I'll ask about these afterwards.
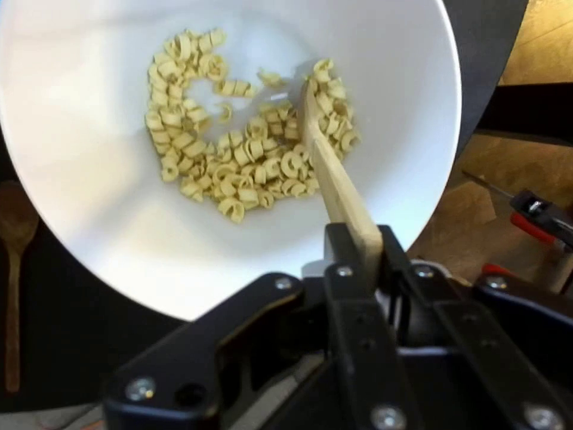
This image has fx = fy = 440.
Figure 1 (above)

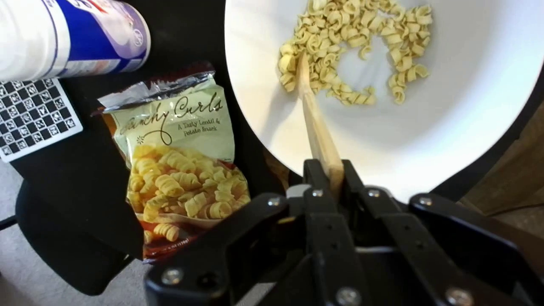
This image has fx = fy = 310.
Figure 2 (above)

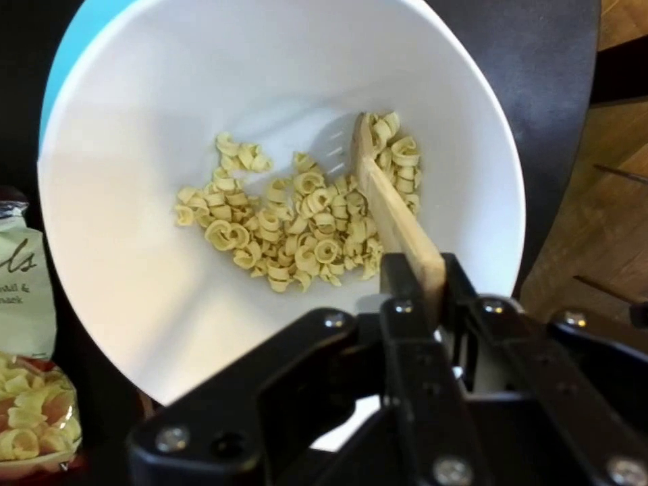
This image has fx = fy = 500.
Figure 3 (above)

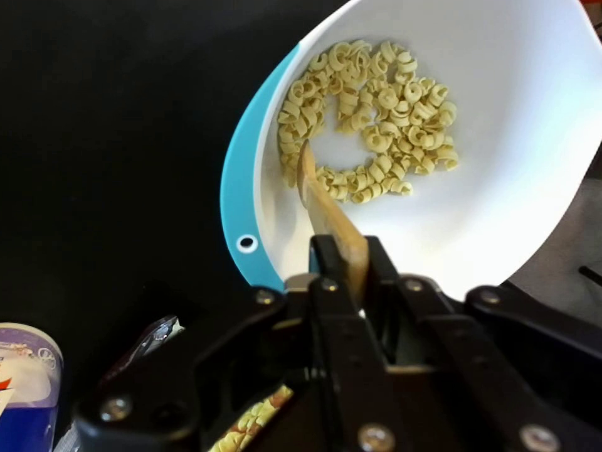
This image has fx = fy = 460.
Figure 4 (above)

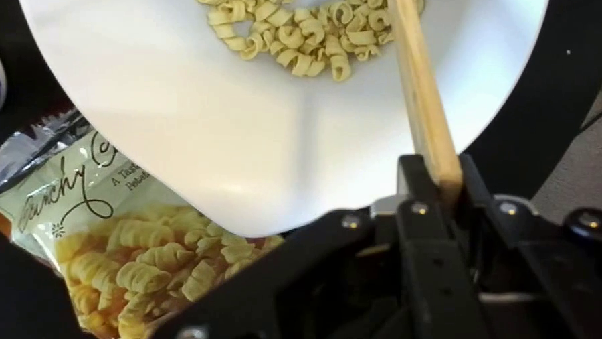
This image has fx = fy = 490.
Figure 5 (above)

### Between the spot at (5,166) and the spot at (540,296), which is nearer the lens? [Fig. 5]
spot at (540,296)

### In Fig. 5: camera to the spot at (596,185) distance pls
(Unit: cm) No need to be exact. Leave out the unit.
126

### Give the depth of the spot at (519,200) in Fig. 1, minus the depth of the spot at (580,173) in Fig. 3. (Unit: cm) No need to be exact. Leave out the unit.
-76

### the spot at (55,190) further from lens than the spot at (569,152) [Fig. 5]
no

